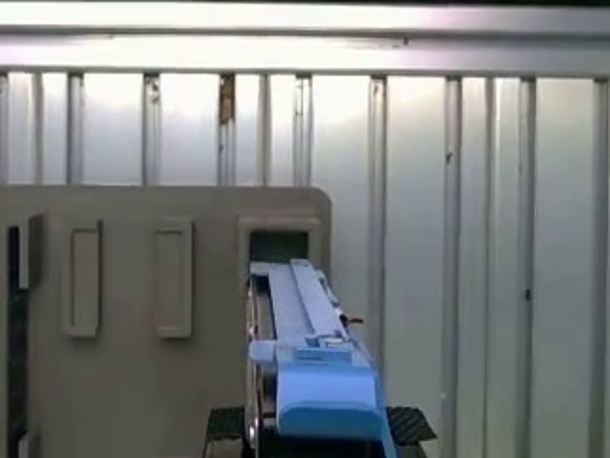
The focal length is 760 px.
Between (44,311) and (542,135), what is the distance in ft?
0.908

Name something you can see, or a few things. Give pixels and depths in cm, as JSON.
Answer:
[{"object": "fixture", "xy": [127, 337], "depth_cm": 39.0}, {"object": "disk", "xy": [307, 352], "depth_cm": 14.3}]

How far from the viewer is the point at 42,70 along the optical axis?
0.383 meters

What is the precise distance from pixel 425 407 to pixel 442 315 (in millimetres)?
50

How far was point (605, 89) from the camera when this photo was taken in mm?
406

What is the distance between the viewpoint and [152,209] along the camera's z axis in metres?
0.384

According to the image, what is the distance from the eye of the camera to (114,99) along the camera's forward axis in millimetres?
387

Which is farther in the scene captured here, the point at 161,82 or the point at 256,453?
the point at 161,82

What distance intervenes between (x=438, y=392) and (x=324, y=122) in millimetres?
156

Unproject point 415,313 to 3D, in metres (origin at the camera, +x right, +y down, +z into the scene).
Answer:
(0.058, 0.044, 0.409)

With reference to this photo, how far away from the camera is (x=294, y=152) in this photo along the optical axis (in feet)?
1.302

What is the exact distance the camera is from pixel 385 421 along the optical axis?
12.8 cm

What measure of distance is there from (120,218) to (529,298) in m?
0.220

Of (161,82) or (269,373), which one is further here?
(161,82)

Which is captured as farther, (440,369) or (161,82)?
(440,369)

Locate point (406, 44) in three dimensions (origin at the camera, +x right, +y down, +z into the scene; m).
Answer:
(0.054, -0.098, 0.395)

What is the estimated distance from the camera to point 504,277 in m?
0.411

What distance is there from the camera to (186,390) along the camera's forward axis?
1.296 feet
